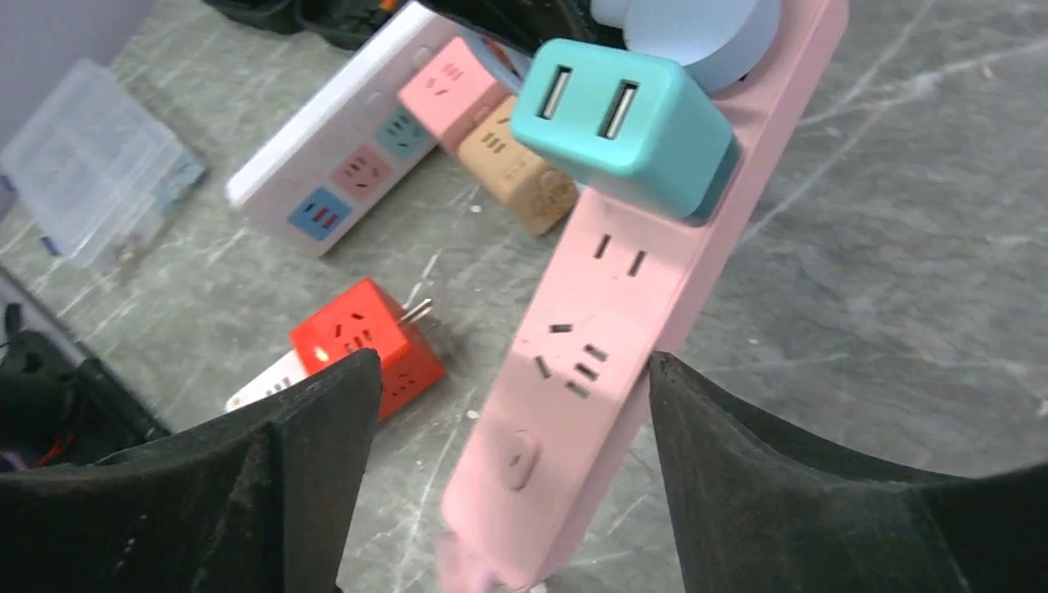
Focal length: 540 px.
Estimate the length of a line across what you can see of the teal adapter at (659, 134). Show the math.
Real size ≈ 5.6 cm
Edges: (523, 86), (736, 162)
Size in pixels = √((736 − 523)² + (162 − 86)²) = 226 px
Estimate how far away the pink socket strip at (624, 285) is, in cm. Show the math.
Real size ≈ 4.7 cm
Edges: (556, 250), (695, 322)
Size in pixels = √((695 − 556)² + (322 − 250)²) = 157 px
Distance = focal length × real size / size in pixels = 540 × 4.7 / 157 = 16.2 cm
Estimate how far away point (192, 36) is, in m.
0.557
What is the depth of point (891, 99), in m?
0.312
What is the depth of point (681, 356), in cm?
30.7
